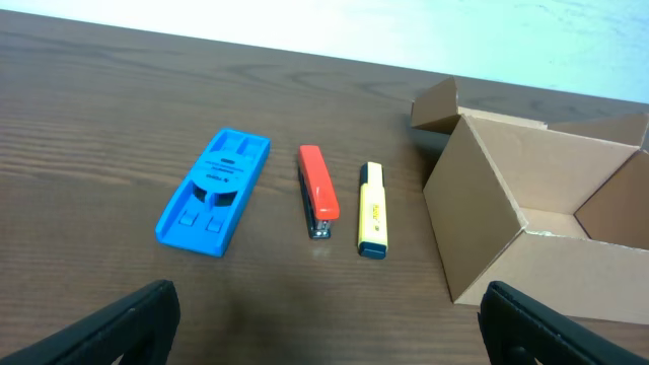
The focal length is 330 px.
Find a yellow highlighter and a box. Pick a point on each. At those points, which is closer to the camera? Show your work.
Yellow highlighter: at (372, 224), depth ≈ 29.5 cm
Box: at (537, 188), depth ≈ 33.6 cm
Depths: 29.5 < 33.6
Answer: yellow highlighter
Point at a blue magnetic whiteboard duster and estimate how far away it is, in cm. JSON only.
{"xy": [199, 219], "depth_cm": 26.8}
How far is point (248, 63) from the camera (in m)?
0.512
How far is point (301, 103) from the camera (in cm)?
45.2
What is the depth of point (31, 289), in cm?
21.5
